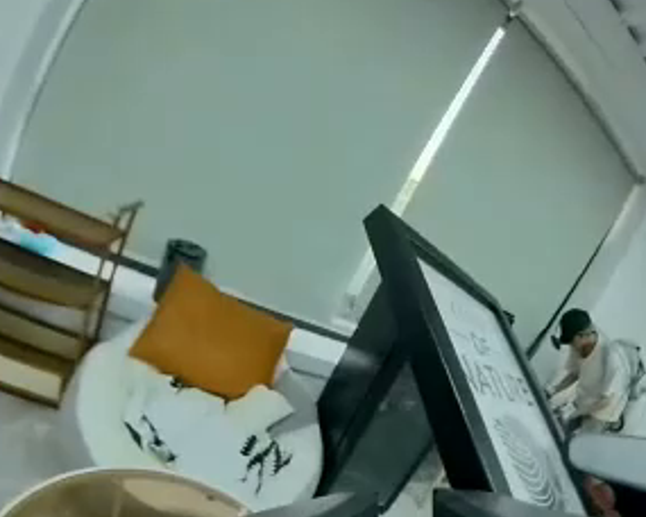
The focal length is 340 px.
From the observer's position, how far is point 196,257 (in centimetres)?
146.8

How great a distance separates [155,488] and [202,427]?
533 millimetres

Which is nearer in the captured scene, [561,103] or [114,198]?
[114,198]

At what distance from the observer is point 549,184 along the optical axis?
192.7 cm

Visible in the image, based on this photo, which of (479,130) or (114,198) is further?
(479,130)

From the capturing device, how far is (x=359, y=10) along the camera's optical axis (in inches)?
57.40

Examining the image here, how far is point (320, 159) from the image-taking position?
1618 mm

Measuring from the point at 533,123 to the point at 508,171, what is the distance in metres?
0.343

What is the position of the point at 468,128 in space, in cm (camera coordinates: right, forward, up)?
(74.1, 171.4, 72.6)

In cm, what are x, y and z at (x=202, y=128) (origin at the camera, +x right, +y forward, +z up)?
(-52.0, 148.4, 55.9)

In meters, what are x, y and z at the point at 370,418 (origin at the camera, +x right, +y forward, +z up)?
(0.149, 1.084, -0.547)

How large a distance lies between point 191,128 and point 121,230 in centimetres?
51.4

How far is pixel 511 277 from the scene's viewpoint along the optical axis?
2082 mm

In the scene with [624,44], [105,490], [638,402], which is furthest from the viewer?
[638,402]

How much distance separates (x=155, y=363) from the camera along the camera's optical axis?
118.5 cm

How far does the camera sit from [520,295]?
2.154m

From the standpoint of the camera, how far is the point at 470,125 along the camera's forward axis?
1714mm

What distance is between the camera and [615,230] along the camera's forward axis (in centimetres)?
213.2

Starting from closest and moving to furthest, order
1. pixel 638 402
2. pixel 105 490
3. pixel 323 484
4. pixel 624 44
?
1. pixel 105 490
2. pixel 323 484
3. pixel 624 44
4. pixel 638 402

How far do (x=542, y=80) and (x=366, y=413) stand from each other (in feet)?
6.858

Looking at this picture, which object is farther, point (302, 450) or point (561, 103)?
point (561, 103)

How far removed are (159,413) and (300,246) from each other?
969 millimetres

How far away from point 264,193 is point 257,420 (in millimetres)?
976
